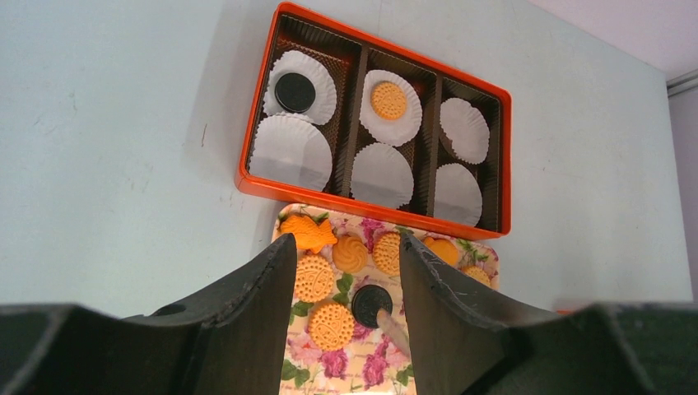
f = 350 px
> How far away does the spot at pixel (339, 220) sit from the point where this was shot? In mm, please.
396 millimeters
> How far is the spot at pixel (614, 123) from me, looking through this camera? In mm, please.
647 millimeters
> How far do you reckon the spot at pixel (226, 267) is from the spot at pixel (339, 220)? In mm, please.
128 millimeters
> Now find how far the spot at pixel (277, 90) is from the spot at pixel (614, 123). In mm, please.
624 millimeters
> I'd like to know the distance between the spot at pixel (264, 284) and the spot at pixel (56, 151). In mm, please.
333 millimeters
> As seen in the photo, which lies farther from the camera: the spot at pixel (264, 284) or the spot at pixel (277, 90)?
the spot at pixel (277, 90)
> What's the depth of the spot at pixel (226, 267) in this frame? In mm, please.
349 millimeters
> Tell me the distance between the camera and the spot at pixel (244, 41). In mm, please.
402 millimeters
